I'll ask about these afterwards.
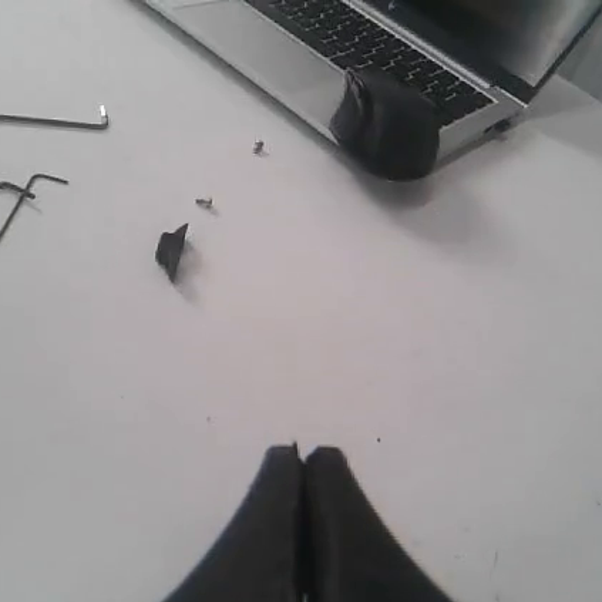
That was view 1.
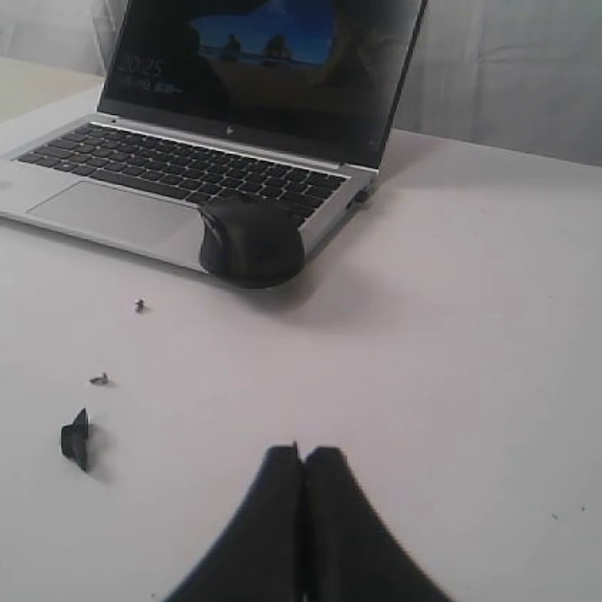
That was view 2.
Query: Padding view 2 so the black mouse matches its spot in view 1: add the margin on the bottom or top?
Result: bottom
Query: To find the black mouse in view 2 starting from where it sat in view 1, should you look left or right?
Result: left
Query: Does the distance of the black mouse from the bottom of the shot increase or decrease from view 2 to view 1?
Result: increase
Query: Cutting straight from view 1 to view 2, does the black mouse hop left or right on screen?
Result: left
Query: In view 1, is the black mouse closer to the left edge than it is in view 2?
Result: no
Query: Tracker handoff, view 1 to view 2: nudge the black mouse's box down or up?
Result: down
